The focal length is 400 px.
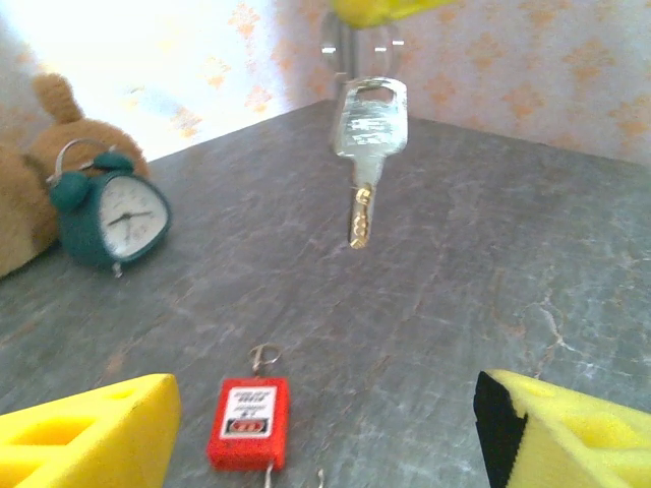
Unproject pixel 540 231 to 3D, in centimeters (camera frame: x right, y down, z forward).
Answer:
(20.7, -1.3, 37.4)

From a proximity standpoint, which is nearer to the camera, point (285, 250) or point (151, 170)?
point (285, 250)

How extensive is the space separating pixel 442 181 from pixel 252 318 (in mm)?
286

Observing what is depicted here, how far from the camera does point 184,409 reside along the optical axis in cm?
24.8

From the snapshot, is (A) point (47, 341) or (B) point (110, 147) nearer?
(A) point (47, 341)

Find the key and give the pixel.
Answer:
(364, 142)

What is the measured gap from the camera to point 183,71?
0.58 meters

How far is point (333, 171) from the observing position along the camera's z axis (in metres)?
0.51

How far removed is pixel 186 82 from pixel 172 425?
1.976ft

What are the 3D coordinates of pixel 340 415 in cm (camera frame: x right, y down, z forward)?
(1.2, 10.2, 23.8)

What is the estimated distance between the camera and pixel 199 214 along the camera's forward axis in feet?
1.48

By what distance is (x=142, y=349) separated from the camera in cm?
29.1

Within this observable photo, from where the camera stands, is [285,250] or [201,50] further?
[201,50]

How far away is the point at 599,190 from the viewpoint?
42.8 centimetres

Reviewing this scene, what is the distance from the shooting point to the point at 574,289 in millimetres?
309

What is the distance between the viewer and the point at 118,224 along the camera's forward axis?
35.6 cm

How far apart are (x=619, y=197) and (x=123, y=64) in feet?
2.01

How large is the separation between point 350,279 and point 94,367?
20.3 cm

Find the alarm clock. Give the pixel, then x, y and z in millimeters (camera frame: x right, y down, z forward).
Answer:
(110,214), at (-185, -27, 351)
